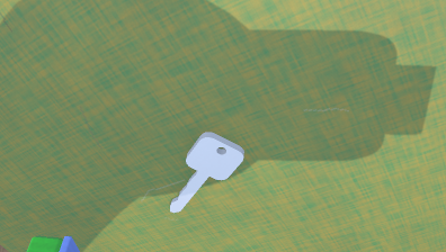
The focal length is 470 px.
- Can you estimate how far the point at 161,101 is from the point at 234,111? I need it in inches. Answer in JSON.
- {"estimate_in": 1}
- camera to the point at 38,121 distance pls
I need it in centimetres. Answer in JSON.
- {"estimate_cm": 19}
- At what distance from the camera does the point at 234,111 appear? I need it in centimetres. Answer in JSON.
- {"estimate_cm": 18}
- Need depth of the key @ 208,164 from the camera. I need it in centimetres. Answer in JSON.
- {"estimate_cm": 19}
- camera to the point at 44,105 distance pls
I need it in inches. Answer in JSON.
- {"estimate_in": 7}
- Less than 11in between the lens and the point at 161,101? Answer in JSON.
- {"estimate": true}
